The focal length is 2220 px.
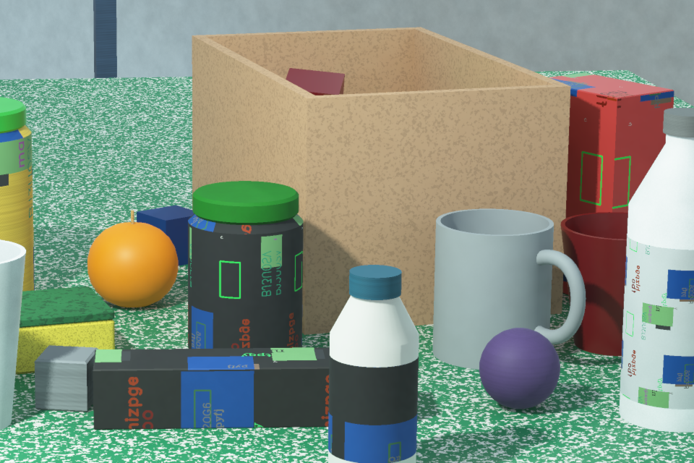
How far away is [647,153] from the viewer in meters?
1.654

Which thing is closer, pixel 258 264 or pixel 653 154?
pixel 258 264

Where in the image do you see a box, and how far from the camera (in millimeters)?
(210,388), 1365 millimeters

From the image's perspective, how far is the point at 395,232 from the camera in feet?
5.185

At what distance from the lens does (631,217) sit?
4.504 feet

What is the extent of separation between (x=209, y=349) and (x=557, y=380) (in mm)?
221

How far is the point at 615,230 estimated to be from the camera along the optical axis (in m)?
1.583

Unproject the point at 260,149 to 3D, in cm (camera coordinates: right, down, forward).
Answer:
(-6.4, -6.1, 164.8)

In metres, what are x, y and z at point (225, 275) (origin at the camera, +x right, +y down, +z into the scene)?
(-0.080, 0.029, 1.459)

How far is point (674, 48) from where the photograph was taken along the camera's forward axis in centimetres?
544.4

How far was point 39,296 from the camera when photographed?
1518 mm

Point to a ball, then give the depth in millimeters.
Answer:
(519, 368), 1390 millimeters

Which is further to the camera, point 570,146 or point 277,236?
point 570,146

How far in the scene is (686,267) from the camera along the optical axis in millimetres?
1353

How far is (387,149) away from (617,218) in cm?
17.3

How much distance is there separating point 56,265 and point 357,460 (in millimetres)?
551

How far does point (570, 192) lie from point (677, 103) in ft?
2.836

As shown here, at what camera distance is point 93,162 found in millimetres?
2141

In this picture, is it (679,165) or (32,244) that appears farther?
(32,244)
